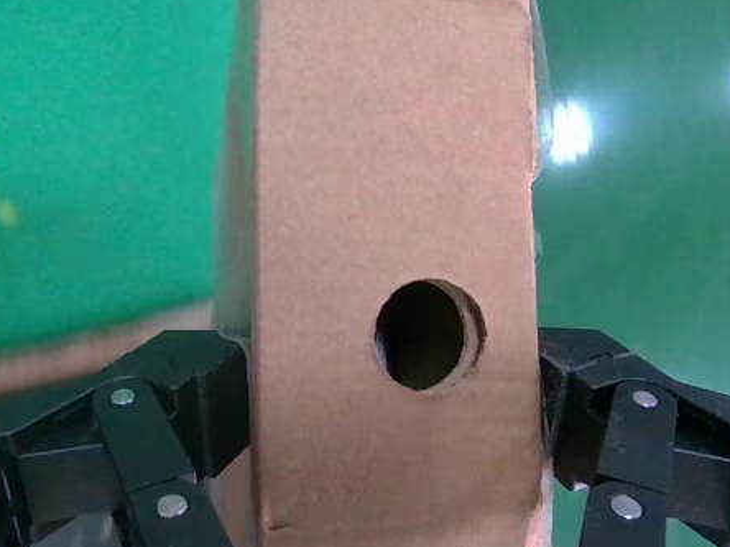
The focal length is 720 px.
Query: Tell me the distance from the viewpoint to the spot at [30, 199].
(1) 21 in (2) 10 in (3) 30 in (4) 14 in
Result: 1
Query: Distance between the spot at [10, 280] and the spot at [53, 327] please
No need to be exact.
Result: 2 in.
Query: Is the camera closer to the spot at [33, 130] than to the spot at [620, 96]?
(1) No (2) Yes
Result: 2
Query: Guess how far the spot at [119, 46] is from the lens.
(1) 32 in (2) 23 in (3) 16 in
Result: 2
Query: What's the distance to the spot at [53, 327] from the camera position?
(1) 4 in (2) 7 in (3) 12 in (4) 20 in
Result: 4
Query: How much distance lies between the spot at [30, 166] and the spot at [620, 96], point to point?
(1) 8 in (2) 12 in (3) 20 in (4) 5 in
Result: 3
